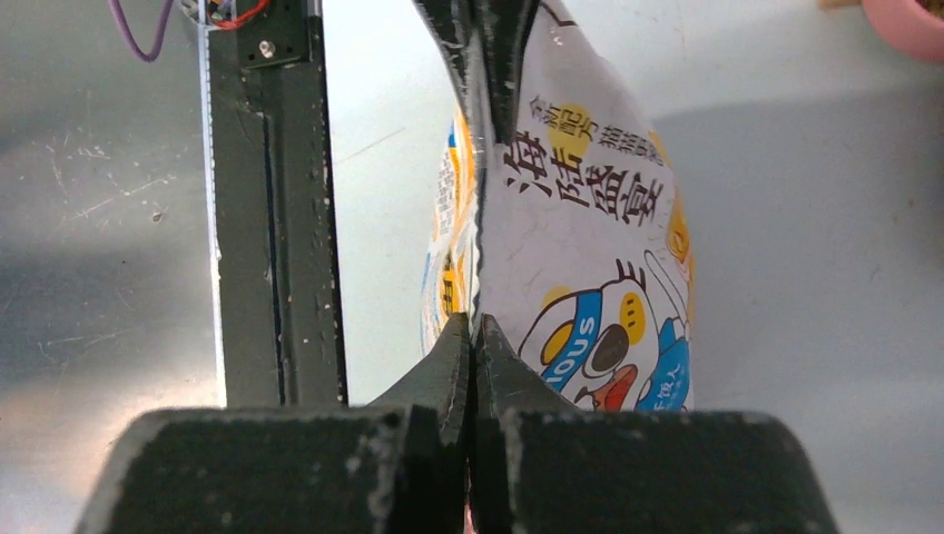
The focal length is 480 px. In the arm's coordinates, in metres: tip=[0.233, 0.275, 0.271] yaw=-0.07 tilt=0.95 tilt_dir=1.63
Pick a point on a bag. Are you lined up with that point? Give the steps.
Bag: at (559, 255)
Where the gripper would land, going straight down: (529, 304)
Offset right in the picture ≈ 0.026 m
Offset up in the picture ≈ 0.024 m
Picture right, in the arm's axes = (cos(yaw), sin(yaw)) = (cos(-0.07), sin(-0.07)) = (0.998, -0.070)
Picture up, in the arm's axes = (-sin(yaw), cos(yaw)) = (0.070, 0.998)
Move = offset right * picture right + offset up * picture up = 0.026 * (0.998, -0.070) + 0.024 * (0.070, 0.998) = (0.028, 0.022) m
Target = tip + move = (0.233, 0.275) + (0.028, 0.022) = (0.261, 0.297) m
Length of the move = sqrt(0.028^2 + 0.022^2) = 0.036 m
Lined up (within 0.02 m)? 0.036 >= 0.02, so no
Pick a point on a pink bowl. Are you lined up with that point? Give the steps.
Pink bowl: at (906, 25)
Where the gripper would land, going straight down: (529, 304)
Offset right in the picture ≈ 0.253 m
Offset up in the picture ≈ 0.185 m
Picture right, in the arm's axes = (cos(yaw), sin(yaw)) = (cos(-0.07), sin(-0.07)) = (0.998, -0.070)
Picture up, in the arm's axes = (-sin(yaw), cos(yaw)) = (0.070, 0.998)
Move = offset right * picture right + offset up * picture up = 0.253 * (0.998, -0.070) + 0.185 * (0.070, 0.998) = (0.265, 0.167) m
Target = tip + move = (0.233, 0.275) + (0.265, 0.167) = (0.498, 0.442) m
Length of the move = sqrt(0.265^2 + 0.167^2) = 0.313 m
Lined up (within 0.02 m)? 0.313 >= 0.02, so no
